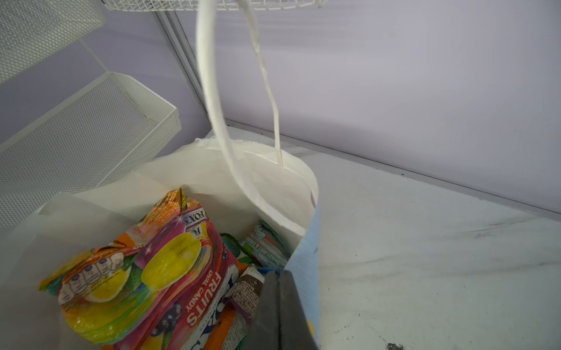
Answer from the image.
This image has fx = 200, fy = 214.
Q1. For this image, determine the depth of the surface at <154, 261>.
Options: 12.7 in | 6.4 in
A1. 6.4 in

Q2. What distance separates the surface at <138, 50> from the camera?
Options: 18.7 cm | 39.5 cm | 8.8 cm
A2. 39.5 cm

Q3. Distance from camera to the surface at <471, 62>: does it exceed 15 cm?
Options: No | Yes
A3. Yes

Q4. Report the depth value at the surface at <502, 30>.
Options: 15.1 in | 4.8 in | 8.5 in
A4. 8.5 in

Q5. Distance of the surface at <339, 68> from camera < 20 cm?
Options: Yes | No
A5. No

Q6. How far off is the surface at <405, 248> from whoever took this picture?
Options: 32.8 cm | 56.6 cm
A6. 32.8 cm

